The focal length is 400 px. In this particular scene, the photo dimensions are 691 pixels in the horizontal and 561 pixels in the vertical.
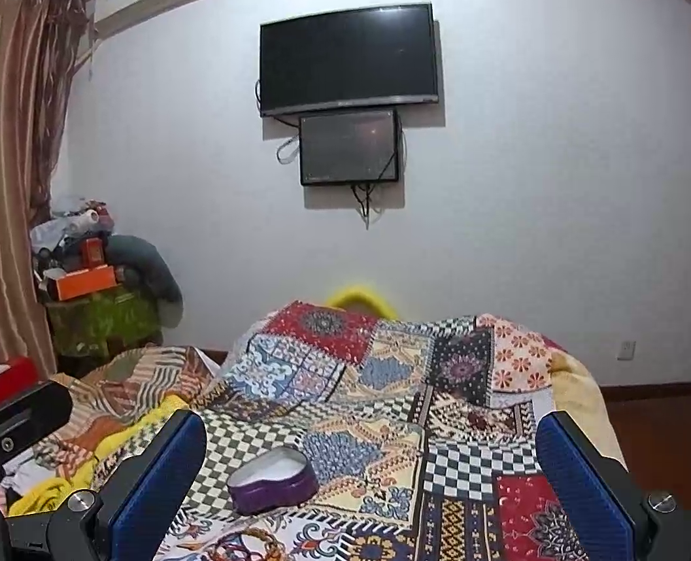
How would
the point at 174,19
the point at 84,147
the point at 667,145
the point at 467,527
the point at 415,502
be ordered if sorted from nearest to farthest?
the point at 467,527, the point at 415,502, the point at 667,145, the point at 174,19, the point at 84,147

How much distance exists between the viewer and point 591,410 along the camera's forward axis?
0.62 metres

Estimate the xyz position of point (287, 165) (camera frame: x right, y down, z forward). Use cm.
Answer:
(-24.5, -48.7, 165.0)

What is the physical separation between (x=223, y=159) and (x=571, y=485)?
6.027ft

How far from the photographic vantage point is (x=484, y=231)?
1528mm

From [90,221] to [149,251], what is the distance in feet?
1.11

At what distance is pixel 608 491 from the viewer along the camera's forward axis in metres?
0.07

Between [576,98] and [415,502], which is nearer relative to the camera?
[415,502]

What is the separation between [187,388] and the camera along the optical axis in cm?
112.5

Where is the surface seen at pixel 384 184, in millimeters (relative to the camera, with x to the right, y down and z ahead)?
(153, -383, 1578)

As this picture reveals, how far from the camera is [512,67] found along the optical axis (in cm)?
134.9

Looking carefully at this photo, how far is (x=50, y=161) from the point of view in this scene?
1779 millimetres

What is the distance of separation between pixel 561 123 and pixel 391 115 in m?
0.68

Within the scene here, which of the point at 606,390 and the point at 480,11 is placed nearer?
the point at 480,11

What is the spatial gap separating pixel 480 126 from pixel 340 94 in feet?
1.84

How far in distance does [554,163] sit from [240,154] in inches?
51.71

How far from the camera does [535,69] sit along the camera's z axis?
1.33 meters

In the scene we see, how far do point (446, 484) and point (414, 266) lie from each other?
4.129 feet

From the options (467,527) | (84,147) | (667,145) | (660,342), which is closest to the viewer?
(467,527)

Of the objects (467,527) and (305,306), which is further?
(305,306)

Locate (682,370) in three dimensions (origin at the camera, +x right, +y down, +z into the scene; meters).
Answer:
(1.636, 0.412, 1.421)

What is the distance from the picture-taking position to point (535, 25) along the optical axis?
50.37 inches

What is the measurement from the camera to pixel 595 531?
0.07m
